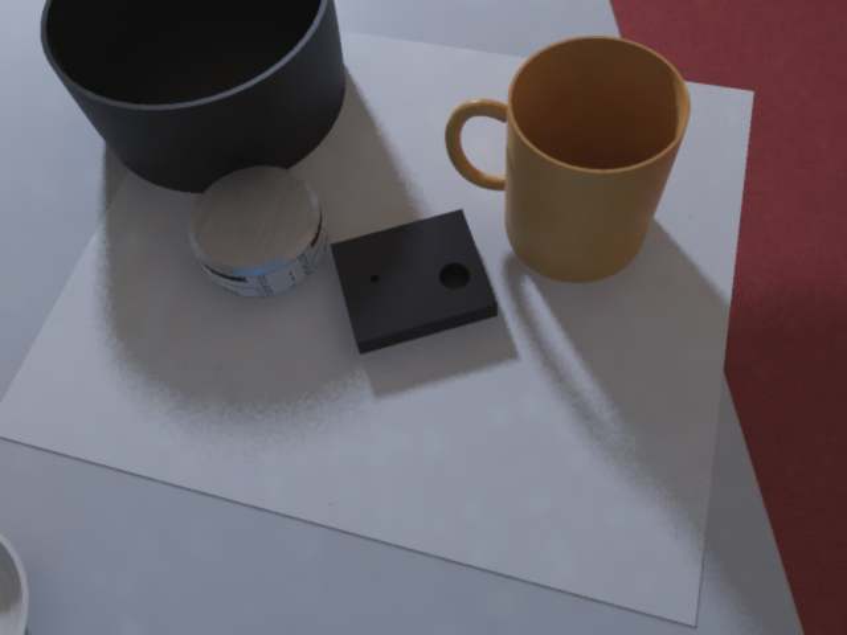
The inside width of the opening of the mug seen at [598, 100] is 3.6in.
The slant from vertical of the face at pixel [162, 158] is 3 degrees.
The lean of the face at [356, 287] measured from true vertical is 90 degrees.
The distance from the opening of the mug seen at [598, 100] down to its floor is 4.2in.
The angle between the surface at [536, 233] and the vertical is 1 degree.
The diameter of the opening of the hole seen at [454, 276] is 0.8in.
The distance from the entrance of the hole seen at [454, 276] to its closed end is 0.5in.
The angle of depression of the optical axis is 63 degrees.
